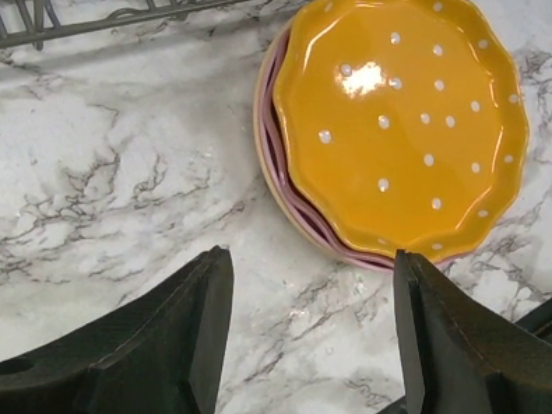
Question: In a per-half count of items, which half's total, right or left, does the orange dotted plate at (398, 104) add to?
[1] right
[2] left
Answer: 1

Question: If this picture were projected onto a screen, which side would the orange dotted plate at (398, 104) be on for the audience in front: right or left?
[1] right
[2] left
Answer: 1

